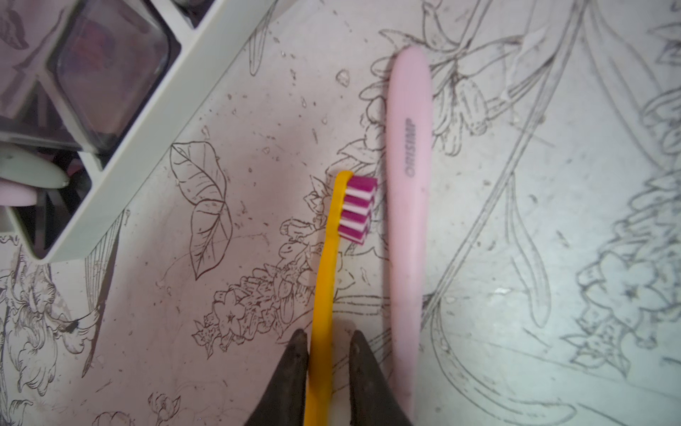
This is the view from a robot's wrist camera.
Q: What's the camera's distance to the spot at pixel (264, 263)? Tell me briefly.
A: Estimated at 10.9 centimetres.
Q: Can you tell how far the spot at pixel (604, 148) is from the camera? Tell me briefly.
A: About 7.2 centimetres from the camera.
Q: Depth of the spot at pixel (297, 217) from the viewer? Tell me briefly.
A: Looks like 10.3 centimetres.
